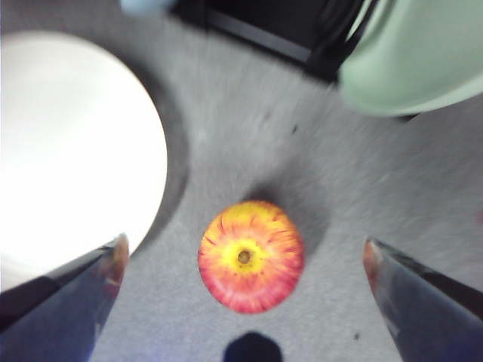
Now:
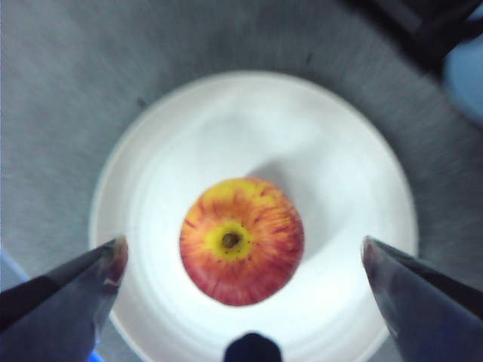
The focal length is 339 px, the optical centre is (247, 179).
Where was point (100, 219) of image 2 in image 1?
out of view
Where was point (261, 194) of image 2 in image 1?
moved
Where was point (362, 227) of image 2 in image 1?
[132, 133]
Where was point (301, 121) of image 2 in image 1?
[62, 69]
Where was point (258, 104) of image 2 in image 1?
[26, 68]
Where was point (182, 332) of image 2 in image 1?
[19, 270]
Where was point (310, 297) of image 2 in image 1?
[113, 203]
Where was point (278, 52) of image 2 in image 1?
[34, 25]
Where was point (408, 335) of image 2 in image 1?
on the gripper
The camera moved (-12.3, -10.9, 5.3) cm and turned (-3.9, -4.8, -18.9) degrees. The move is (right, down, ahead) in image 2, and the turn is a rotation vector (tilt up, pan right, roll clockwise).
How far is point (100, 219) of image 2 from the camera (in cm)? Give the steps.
Same point in image 1: out of view, so can't triangulate
Estimated depth: about 23.5 cm
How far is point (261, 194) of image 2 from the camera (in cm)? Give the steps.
Same point in image 1: it moved, so can't triangulate
Estimated depth: about 17.1 cm
